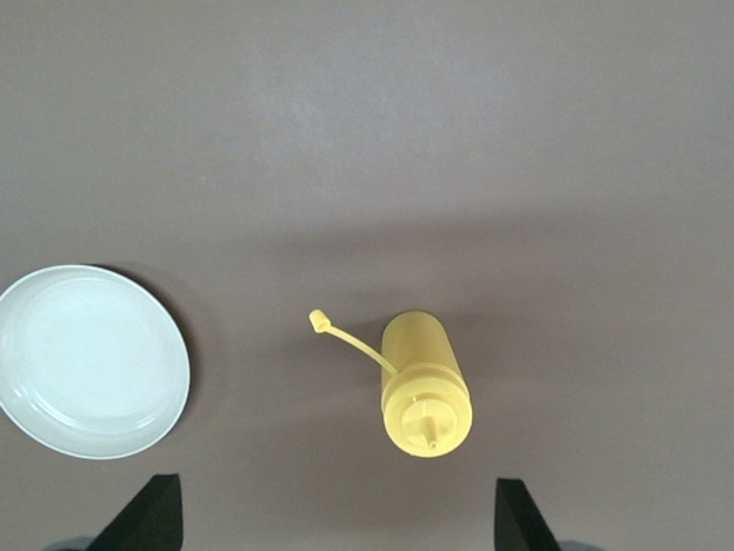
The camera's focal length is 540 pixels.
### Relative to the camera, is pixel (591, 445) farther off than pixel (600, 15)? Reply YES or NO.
YES

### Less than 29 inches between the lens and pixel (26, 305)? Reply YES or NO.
YES

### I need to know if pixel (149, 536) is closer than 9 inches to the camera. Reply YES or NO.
YES

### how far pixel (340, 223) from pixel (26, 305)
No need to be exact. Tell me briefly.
12 inches

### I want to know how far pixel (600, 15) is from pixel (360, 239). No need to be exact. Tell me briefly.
Roughly 11 inches.

